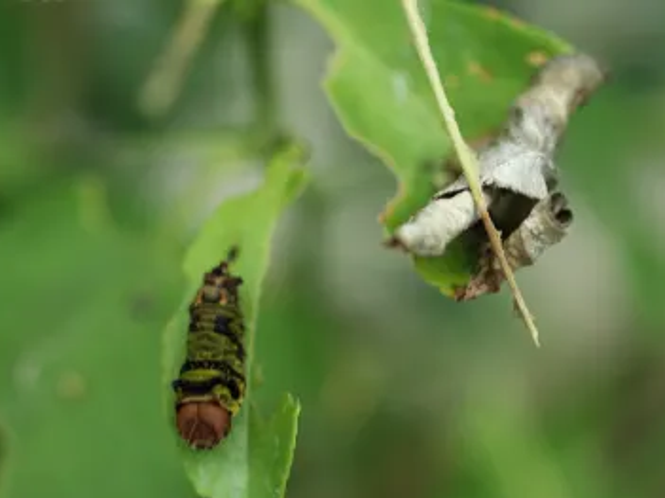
The caterpillar body segment: less than 20 inches from camera?
Yes

The green leaf at (251, 434): less than 3.8 inches from camera?
No

The surface at (67, 328): less than 20 inches from camera?
Yes

The surface at (25, 330): less than 24 inches from camera?
Yes

The surface at (487, 205): less than 10 inches from camera?
Yes

